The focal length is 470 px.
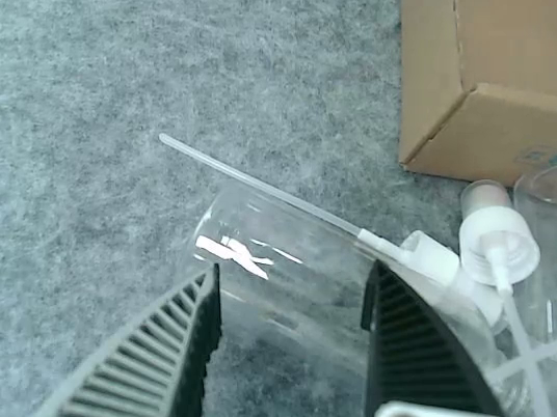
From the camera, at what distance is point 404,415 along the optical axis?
76 millimetres

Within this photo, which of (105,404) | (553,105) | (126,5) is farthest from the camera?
(126,5)

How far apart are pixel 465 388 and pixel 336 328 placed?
0.296ft

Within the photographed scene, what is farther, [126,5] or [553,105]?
[126,5]

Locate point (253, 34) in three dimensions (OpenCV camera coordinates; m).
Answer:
(-0.012, -0.084, 0.231)

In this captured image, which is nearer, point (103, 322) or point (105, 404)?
point (105, 404)

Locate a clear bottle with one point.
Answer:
[295, 305]

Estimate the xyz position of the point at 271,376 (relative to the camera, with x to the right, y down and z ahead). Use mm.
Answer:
(-2, 60, 166)

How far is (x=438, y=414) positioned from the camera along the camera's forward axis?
75mm

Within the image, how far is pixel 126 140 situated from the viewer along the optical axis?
0.198 metres

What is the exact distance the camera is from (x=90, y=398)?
0.081m

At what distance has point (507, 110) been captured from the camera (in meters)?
0.165

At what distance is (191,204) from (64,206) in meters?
0.049

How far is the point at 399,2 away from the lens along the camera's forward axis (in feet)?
0.831

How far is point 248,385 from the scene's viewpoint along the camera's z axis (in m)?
0.164

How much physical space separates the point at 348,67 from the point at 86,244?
0.145 m

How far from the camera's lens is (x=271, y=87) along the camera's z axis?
22.0 cm
